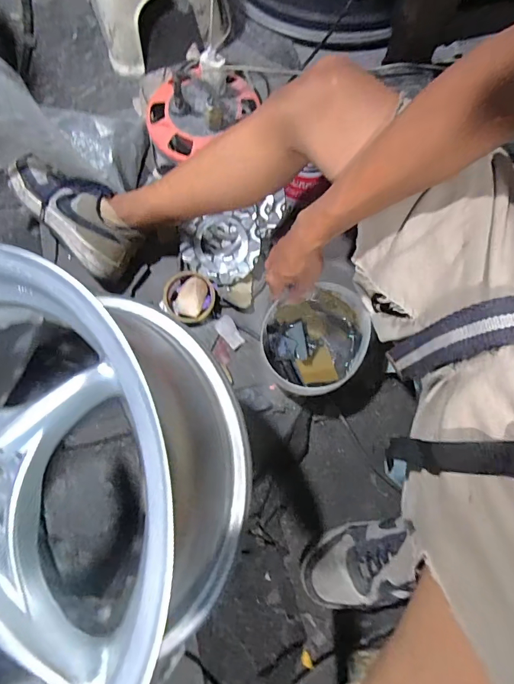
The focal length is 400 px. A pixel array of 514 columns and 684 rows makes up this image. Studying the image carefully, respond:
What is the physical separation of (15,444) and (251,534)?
1.341 ft

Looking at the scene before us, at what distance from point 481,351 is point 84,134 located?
670mm

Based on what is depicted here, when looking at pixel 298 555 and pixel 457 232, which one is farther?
pixel 298 555

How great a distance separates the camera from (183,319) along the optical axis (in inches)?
25.68

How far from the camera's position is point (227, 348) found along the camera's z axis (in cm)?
66.4

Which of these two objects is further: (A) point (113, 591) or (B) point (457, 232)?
(A) point (113, 591)

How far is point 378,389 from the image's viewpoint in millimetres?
642

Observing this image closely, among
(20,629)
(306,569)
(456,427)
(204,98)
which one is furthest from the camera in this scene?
(204,98)

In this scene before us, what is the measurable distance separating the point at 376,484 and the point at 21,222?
0.756m

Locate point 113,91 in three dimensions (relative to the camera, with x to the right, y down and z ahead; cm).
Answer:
(-28.8, -50.4, 75.1)

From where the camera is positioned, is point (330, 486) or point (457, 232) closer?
point (457, 232)

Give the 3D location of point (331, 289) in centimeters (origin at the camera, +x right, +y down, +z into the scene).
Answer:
(11.1, -8.1, 58.9)

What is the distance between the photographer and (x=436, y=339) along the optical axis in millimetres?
366

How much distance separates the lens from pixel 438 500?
332 millimetres

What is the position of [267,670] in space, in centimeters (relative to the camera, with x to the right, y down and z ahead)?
(1.3, 44.3, 57.8)

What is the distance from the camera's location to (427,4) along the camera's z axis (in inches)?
19.37

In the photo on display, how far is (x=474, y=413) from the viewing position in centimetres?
32.2

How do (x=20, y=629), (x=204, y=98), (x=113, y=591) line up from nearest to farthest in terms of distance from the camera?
(x=20, y=629)
(x=113, y=591)
(x=204, y=98)

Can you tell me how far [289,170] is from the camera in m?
0.521

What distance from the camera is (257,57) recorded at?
0.772 m

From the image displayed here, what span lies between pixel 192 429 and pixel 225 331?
0.302 m

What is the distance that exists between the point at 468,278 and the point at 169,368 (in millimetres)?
297

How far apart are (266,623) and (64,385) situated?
494 millimetres
